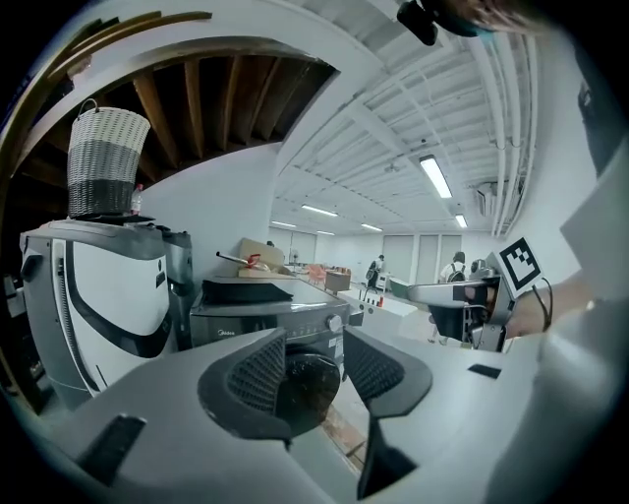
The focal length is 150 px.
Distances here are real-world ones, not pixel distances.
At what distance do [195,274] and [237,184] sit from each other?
1137 mm

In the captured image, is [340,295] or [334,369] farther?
[340,295]

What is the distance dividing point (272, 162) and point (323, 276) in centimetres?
419.2

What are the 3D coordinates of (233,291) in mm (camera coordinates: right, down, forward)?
(-323, 153, 547)

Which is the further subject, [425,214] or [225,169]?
[425,214]

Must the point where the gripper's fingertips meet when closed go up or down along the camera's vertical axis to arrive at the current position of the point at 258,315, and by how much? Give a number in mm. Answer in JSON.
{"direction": "down", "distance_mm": 133}

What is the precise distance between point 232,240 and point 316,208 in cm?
279.7

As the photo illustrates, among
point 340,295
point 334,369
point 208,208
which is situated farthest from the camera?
point 340,295

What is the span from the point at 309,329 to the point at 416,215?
4.817m

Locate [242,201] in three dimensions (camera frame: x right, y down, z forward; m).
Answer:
(-0.857, -0.632, 1.631)

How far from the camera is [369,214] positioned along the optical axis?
454.2 centimetres

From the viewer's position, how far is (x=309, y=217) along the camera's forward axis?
17.570ft

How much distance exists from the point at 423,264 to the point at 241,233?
624.2 cm

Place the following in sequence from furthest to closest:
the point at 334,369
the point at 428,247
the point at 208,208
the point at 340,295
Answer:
the point at 428,247 > the point at 340,295 > the point at 208,208 > the point at 334,369

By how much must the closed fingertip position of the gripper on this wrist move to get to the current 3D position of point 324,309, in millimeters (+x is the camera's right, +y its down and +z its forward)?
(35, 160, 438)

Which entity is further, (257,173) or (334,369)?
(257,173)

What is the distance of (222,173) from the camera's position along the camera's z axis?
1.435 metres

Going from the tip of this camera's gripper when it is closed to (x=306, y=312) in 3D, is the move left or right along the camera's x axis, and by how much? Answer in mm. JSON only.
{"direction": "left", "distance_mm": 34}

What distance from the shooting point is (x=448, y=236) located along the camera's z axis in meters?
4.337

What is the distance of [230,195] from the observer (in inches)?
60.36

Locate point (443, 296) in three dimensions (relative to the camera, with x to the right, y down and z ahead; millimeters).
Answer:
(160, 53, 145)

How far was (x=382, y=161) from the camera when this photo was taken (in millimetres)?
2034

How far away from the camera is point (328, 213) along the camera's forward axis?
4.218 metres

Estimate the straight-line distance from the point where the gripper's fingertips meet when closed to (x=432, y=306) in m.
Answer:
0.171

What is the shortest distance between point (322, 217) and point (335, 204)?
114.2 centimetres

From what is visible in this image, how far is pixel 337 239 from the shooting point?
20.589 ft

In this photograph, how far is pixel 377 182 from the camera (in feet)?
8.838
